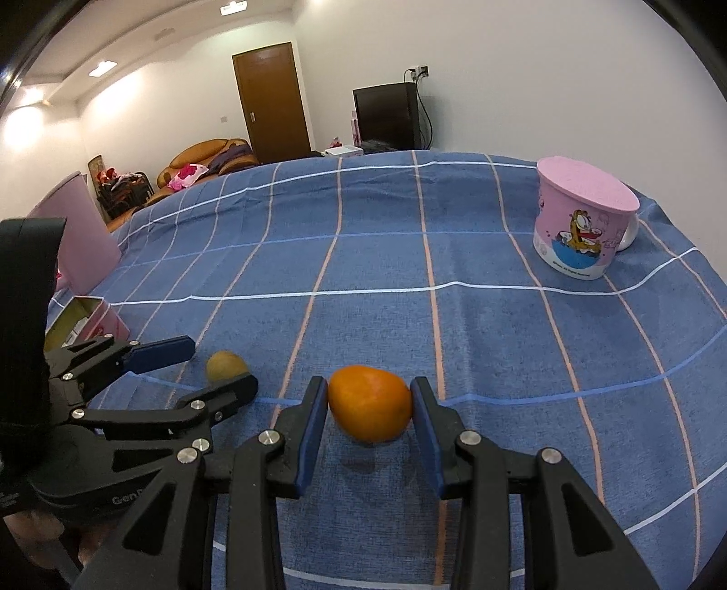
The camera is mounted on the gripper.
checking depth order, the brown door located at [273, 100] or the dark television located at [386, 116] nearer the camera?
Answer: the dark television
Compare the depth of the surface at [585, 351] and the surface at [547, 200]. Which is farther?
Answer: the surface at [547, 200]
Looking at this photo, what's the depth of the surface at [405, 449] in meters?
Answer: 0.120 m
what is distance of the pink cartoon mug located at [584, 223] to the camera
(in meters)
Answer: 0.159 m
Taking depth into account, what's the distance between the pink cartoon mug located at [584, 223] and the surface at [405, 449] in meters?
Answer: 0.206 m
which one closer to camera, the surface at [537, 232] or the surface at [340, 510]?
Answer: the surface at [340, 510]
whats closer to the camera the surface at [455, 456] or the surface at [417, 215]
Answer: the surface at [455, 456]
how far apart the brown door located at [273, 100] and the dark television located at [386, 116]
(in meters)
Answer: 2.966 m
